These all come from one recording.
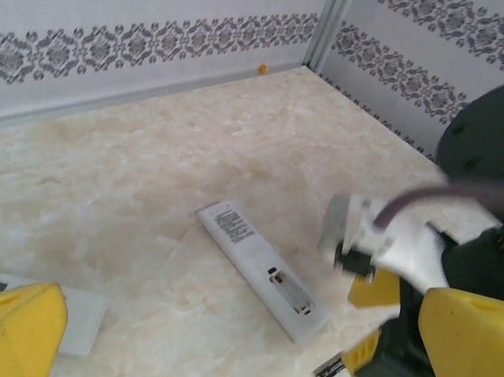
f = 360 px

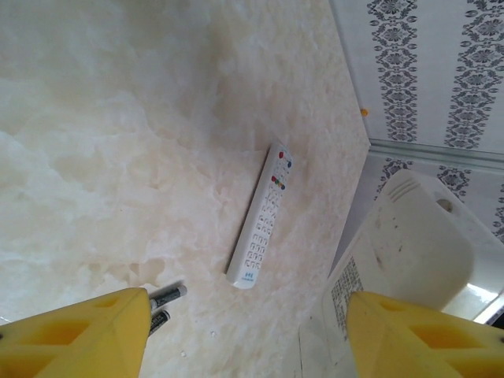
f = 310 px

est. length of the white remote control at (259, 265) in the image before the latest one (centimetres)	18.5
